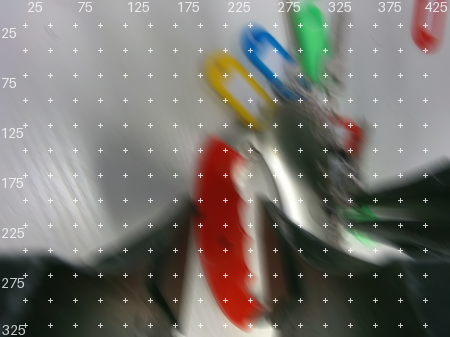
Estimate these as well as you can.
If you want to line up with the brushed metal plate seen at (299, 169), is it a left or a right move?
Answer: right
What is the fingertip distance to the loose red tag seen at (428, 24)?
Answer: about 19.6 centimeters
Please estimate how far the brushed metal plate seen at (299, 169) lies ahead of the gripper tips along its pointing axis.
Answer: about 2.3 centimeters
